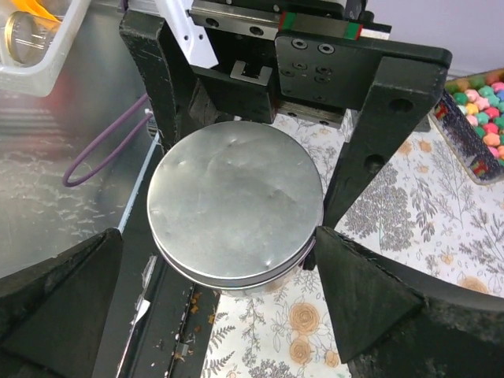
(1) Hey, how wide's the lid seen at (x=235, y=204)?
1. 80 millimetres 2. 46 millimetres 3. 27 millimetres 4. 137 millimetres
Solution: 1. 80 millimetres
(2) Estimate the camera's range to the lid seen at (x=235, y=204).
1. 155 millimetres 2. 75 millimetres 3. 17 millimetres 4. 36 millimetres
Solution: 1. 155 millimetres
